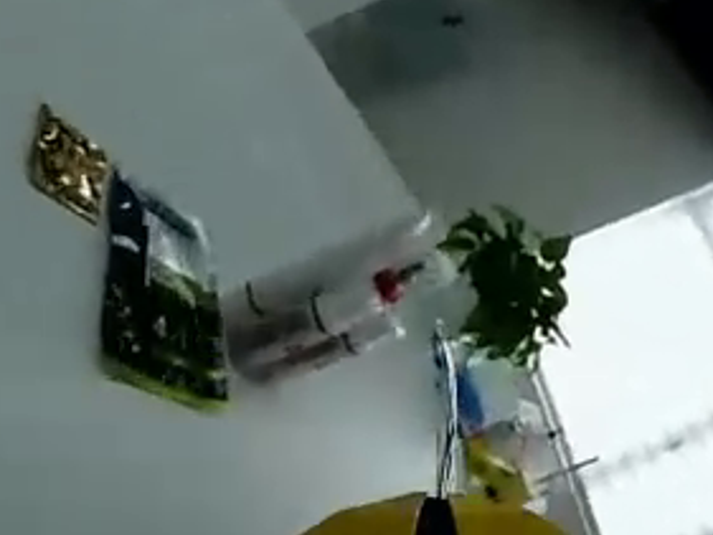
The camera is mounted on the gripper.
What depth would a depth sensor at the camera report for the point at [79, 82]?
32 centimeters
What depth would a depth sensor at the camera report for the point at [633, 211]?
253 centimeters
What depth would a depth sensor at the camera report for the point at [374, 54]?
337 centimeters
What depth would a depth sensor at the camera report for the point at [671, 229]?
246 centimeters
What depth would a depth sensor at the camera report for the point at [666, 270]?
241 centimeters
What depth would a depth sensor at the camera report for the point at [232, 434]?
35 centimeters
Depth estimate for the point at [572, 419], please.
237 centimeters
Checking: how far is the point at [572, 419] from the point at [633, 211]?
113 centimeters
